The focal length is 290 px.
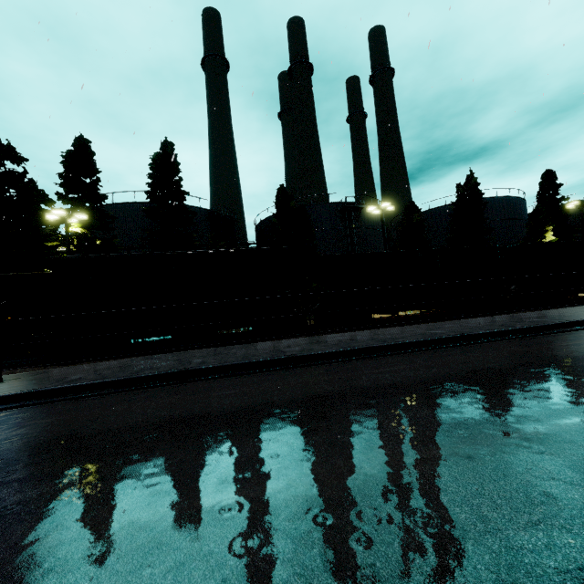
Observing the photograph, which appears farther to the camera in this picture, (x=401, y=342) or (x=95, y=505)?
(x=401, y=342)

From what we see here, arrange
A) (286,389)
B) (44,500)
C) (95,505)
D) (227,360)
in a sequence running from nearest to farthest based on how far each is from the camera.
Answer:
(95,505) < (44,500) < (286,389) < (227,360)

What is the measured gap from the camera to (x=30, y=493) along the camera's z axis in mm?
3061

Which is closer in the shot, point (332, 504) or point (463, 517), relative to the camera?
point (463, 517)

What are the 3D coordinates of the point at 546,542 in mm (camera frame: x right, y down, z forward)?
(1636, 1613, 1880)

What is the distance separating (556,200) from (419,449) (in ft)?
184

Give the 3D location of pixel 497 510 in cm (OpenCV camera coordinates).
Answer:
(154, 164, 219)

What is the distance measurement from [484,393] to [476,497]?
114 inches

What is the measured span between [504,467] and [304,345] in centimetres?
851

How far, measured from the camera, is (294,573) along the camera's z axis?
5.99ft

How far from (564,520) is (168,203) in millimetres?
27985

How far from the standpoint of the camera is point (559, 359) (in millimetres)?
6441

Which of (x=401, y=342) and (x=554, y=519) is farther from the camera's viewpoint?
(x=401, y=342)

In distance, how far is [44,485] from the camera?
10.4 feet

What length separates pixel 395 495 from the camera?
8.11ft

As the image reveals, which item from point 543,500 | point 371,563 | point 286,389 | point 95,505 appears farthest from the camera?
point 286,389

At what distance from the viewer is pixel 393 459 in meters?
3.03

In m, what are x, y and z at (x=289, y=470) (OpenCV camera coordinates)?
(-0.02, 1.84, 3.01)

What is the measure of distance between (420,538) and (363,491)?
617mm

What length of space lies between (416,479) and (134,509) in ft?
8.36

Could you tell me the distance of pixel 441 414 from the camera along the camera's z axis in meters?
4.06

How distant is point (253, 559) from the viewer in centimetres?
196

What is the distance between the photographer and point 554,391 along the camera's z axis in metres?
4.53
